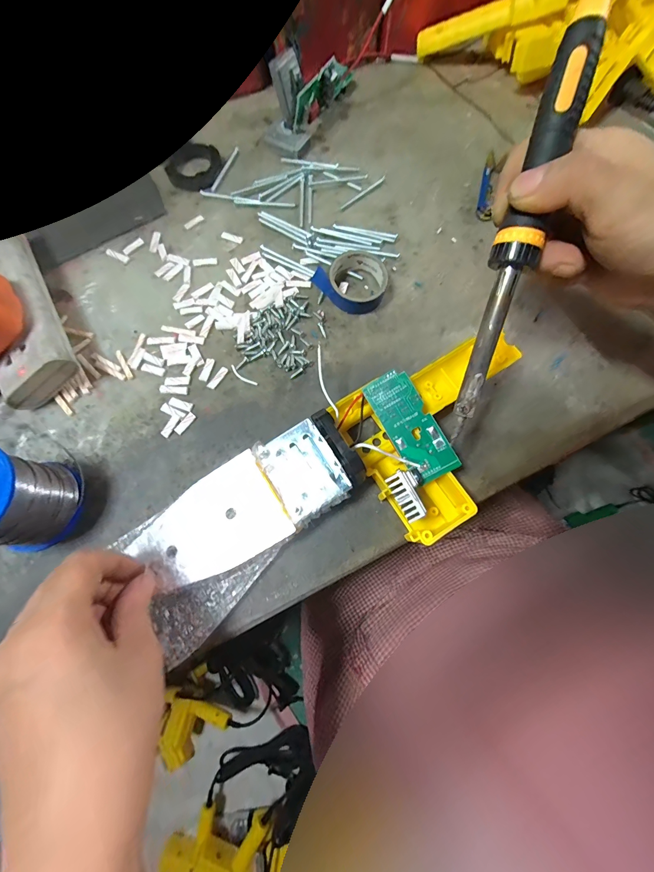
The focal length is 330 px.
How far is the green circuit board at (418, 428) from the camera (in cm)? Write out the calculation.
Endpoints: (379, 377), (440, 476)
True span ≈ 8.3 cm
Span in pixels = √((440 − 379)² + (476 − 377)²) = 116 px
Depth = focal length × true span ÷ span in pixels = 330 × 8.3 ÷ 116 = 23.6 cm
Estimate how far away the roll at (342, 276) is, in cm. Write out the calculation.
Endpoints: (310, 280), (388, 280)
True span ≈ 7.0 cm
Span in pixels = 388 − 310 = 78 px
Depth = focal length × true span ÷ span in pixels = 330 × 7.0 ÷ 78 = 29.6 cm
